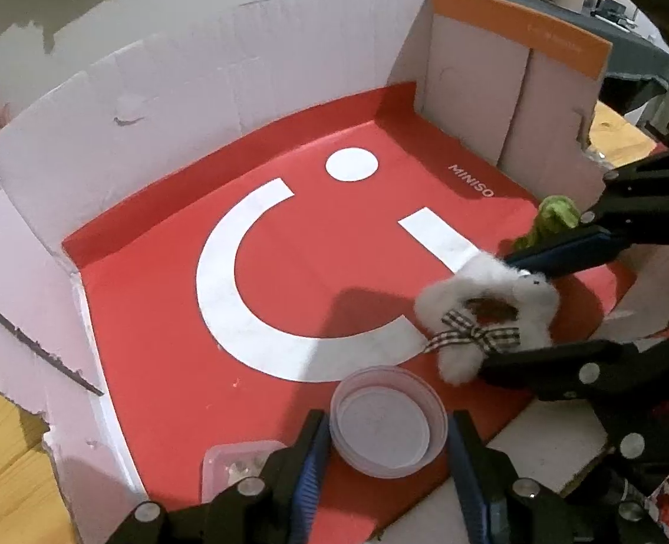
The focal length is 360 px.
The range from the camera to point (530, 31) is 0.143 meters.
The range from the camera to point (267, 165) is 0.219 meters.
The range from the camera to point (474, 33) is 0.177 meters.
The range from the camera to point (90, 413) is 0.120 meters.
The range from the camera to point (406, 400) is 0.122 meters.
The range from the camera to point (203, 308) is 0.162 meters.
